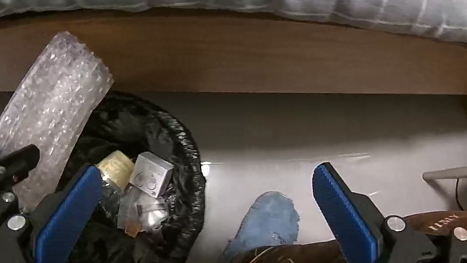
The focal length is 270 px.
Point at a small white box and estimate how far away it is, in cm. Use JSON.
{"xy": [153, 175], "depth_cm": 50.1}
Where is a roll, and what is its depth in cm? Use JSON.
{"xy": [51, 124], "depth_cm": 17.0}
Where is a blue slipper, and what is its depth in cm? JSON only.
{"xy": [263, 223], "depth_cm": 49.5}
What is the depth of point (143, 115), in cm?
37.2
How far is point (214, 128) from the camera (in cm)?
61.3
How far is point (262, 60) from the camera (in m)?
0.293
